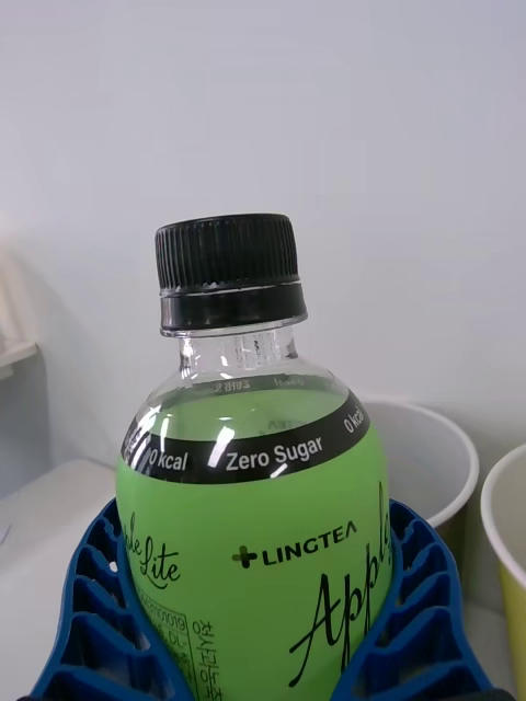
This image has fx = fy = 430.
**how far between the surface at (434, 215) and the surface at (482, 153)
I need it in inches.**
2.0 inches

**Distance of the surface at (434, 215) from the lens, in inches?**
13.0 inches

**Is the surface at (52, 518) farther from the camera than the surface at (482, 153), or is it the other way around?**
the surface at (52, 518)

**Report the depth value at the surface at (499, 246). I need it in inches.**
12.4 inches

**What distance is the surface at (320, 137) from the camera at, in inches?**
14.0 inches

